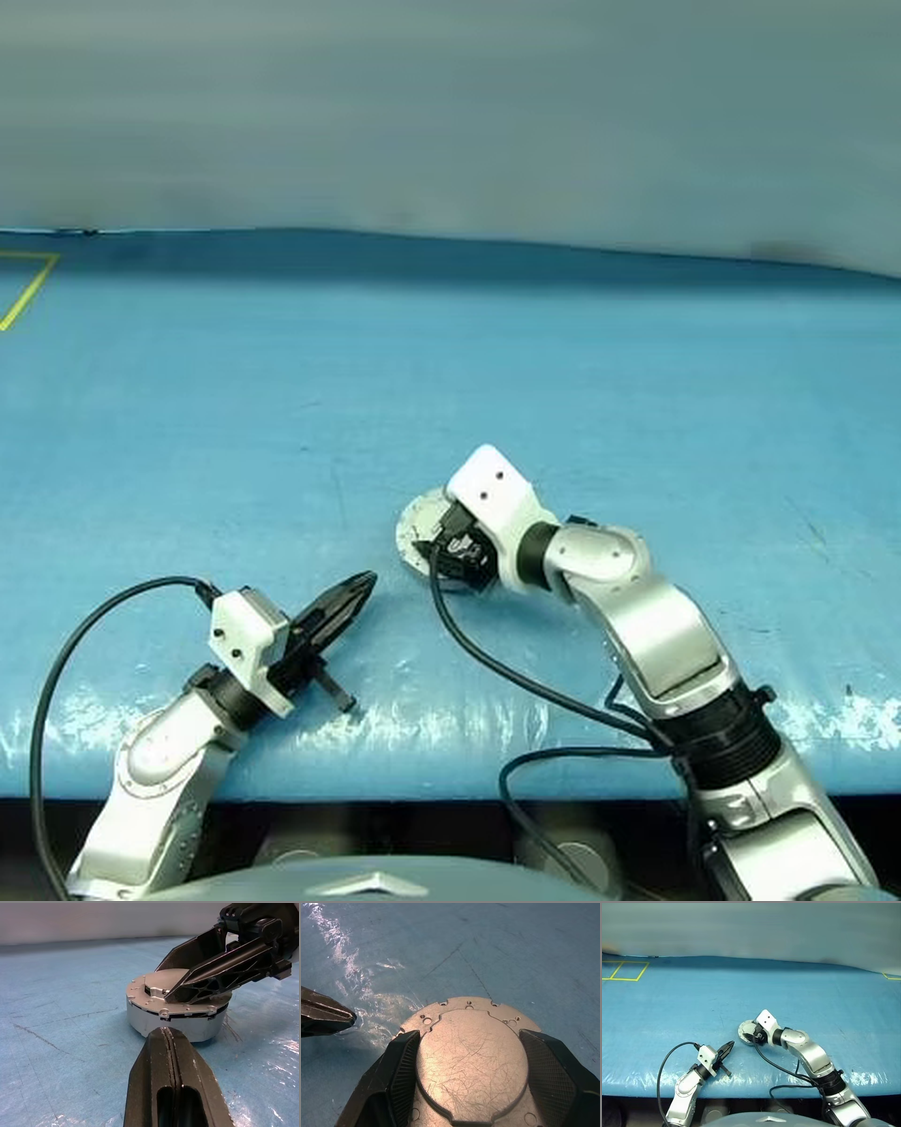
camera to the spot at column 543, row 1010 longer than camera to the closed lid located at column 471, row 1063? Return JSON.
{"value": true}
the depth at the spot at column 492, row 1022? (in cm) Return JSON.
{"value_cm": 10.3}
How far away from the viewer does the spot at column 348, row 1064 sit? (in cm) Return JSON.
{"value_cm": 14.1}
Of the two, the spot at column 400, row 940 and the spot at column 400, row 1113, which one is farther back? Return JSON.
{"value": "spot at column 400, row 940"}
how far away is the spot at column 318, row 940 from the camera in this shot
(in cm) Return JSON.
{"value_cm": 21.7}
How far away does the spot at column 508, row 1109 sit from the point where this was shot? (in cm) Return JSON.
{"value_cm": 7.6}
